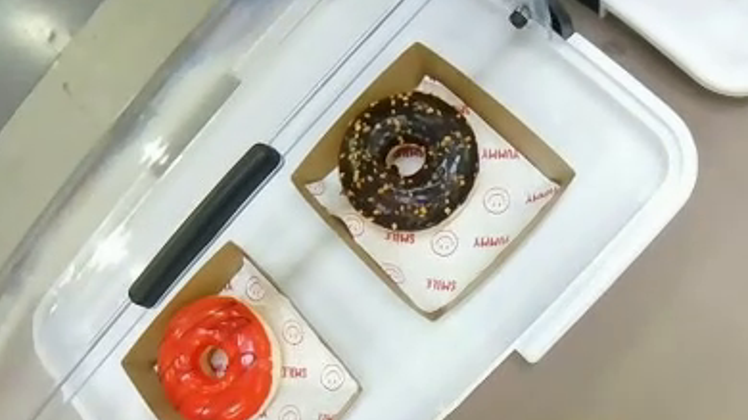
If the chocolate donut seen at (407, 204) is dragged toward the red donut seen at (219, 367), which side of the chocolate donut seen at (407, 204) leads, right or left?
left
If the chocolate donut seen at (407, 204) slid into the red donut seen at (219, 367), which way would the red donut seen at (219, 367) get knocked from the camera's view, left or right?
left
